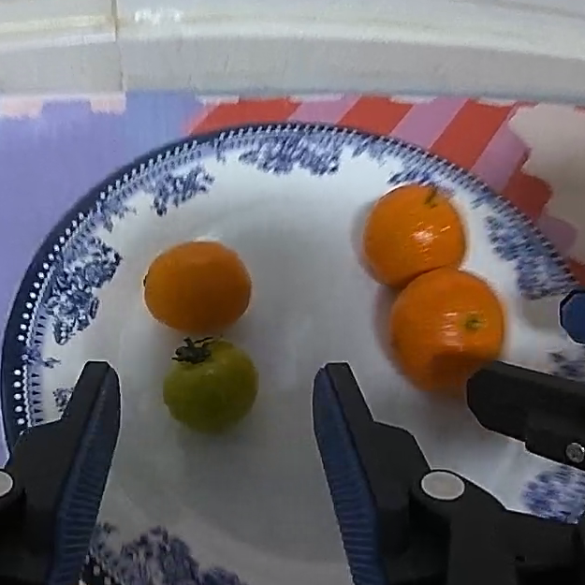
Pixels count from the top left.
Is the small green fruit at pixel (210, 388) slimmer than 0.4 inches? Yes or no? No.
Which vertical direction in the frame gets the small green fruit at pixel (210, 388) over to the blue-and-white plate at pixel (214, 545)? Down.
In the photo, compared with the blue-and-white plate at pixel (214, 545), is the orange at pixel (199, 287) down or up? Up.
